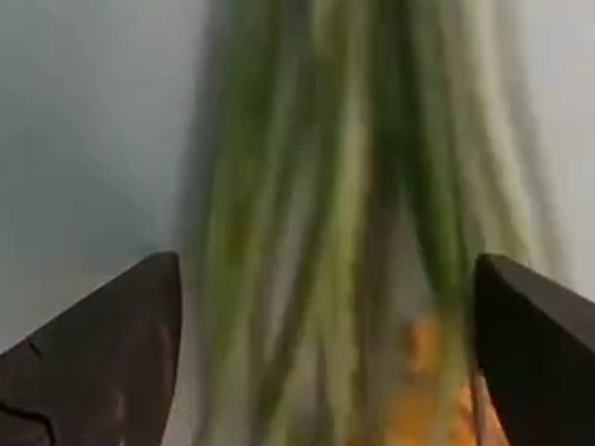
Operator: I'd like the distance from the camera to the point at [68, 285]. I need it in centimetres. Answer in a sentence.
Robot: The camera is separated from the point at [68, 285] by 11.0 centimetres.
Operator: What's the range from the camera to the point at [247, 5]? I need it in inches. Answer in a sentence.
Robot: In this image, the depth of the point at [247, 5] is roughly 3.9 inches.
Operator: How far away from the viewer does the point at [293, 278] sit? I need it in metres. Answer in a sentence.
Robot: Relative to the camera, the point at [293, 278] sits at a depth of 0.119 metres.
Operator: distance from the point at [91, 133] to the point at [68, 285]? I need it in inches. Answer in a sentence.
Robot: The point at [91, 133] and the point at [68, 285] are 1.0 inches apart.
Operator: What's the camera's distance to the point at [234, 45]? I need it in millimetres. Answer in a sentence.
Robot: The z-distance from the camera to the point at [234, 45] is 100 millimetres.
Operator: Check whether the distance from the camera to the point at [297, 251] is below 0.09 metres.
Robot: Nope
